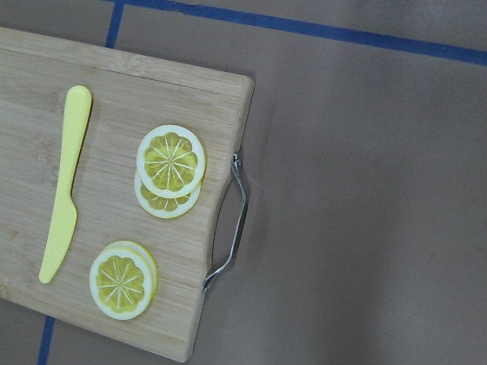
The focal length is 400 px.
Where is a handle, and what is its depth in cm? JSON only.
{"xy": [78, 98], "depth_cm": 33.3}
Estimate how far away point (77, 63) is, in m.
0.340
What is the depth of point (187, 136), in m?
0.313
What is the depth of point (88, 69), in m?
0.338
